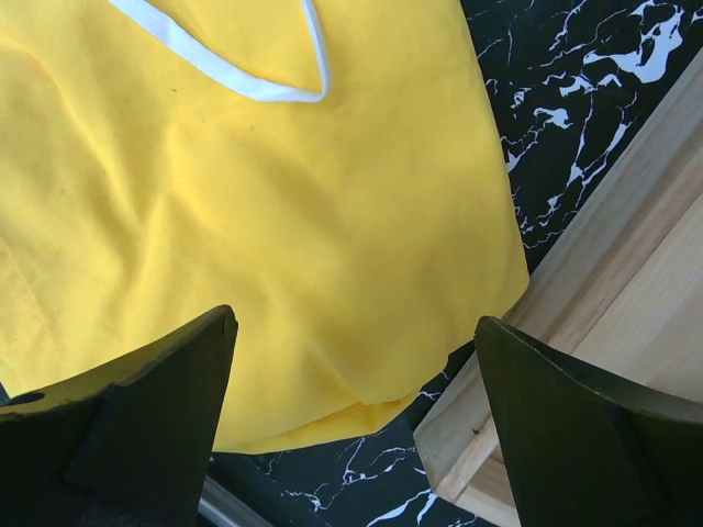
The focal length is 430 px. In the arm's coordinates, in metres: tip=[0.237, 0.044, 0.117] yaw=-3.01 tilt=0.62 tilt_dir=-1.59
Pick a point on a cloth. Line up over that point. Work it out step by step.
Cloth: at (275, 242)
Spot straight below the gripper: (338, 277)
Error right in the picture ≈ -0.030 m
Error up in the picture ≈ 0.016 m
Picture right, in the arm's axes = (cos(yaw), sin(yaw)) = (cos(-3.01), sin(-3.01)) = (-0.991, -0.131)
Picture up, in the arm's axes = (-sin(yaw), cos(yaw)) = (0.131, -0.991)
Move = error right * picture right + error up * picture up = -0.030 * (-0.991, -0.131) + 0.016 * (0.131, -0.991) = (0.032, -0.012) m
Goal = tip + move = (0.237, 0.044) + (0.032, -0.012) = (0.269, 0.032) m
Length of the move = sqrt(0.032^2 + (-0.012)^2) = 0.034 m
Lined up to begin with (within 0.02 m)? 0.034 >= 0.02, so no
